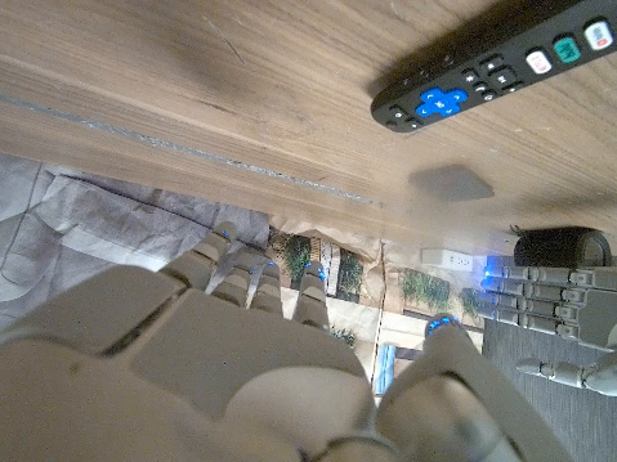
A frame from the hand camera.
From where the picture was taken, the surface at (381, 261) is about 83 centimetres away.
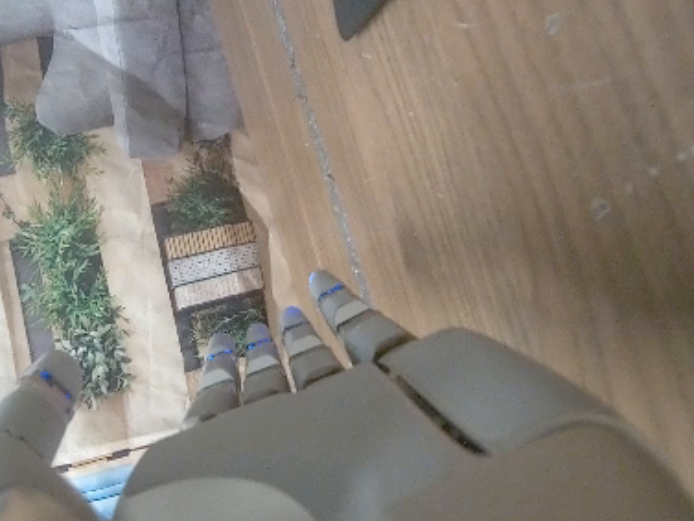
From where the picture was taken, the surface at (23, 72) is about 49 centimetres away.
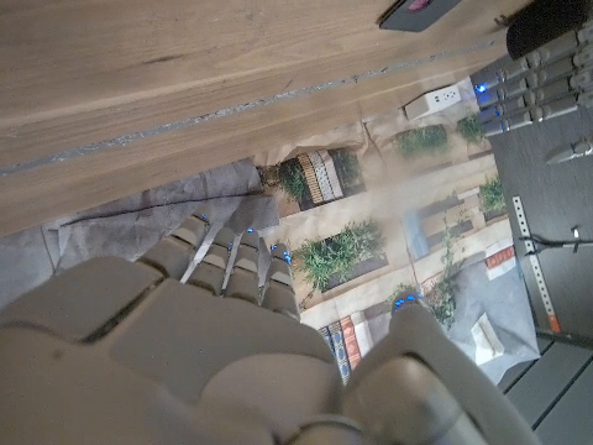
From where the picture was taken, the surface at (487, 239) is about 98 centimetres away.
